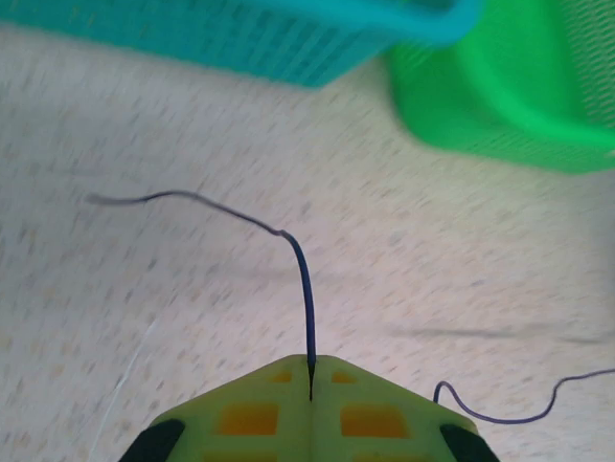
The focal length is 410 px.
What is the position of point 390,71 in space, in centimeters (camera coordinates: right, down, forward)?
(6.2, -11.9, 30.2)

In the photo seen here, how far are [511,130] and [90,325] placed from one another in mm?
245

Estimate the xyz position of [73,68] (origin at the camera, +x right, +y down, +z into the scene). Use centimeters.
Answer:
(-12.6, -8.7, 21.7)

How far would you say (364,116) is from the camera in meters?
0.286

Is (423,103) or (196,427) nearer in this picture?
(196,427)

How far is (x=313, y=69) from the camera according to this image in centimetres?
23.3

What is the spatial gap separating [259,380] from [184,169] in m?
0.172

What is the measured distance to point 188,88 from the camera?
0.240m

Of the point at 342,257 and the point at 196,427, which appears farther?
the point at 342,257

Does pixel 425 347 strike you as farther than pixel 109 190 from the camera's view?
Yes

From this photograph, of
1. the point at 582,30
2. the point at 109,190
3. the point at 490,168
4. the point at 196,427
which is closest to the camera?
the point at 196,427

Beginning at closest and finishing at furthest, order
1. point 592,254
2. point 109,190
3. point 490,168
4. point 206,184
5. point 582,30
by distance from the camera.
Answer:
point 109,190 → point 206,184 → point 490,168 → point 592,254 → point 582,30

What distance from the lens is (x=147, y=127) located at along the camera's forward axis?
0.224 m

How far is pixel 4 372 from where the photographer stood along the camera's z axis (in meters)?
0.172

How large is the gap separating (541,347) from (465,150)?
0.153 metres

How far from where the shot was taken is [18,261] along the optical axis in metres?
0.185

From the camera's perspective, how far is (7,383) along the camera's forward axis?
172 millimetres

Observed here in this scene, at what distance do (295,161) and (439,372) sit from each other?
6.30 inches

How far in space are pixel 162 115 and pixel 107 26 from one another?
0.050 meters

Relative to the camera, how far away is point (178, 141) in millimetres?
229

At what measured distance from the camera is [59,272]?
0.190 meters

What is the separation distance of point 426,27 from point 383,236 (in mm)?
131

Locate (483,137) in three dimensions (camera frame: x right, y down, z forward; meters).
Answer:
(0.111, -0.059, 0.255)
